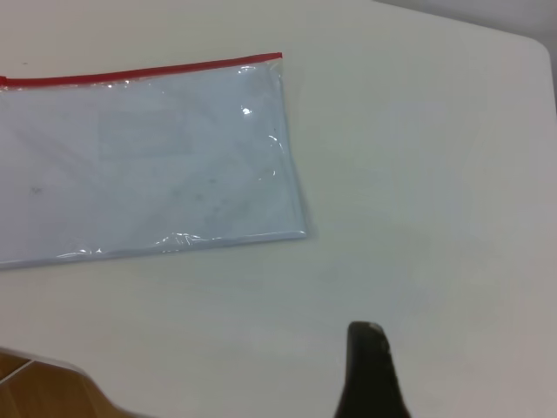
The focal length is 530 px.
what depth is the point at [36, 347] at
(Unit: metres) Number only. 0.445
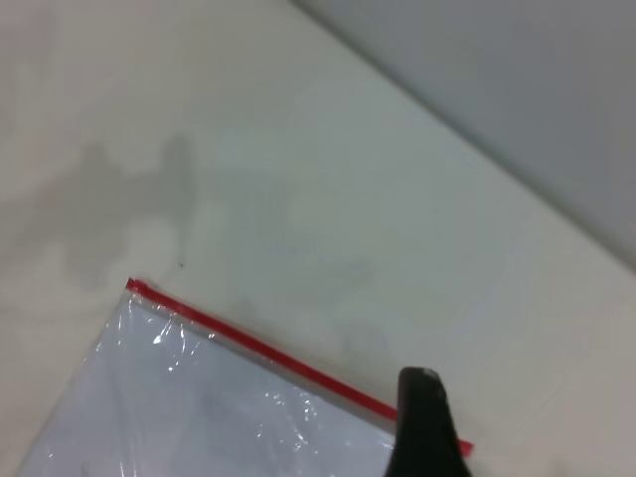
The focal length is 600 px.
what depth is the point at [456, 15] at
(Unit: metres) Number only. 0.422
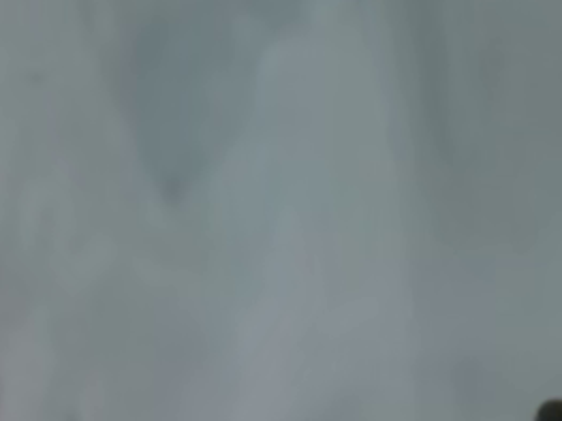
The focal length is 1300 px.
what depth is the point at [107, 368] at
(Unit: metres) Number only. 0.228
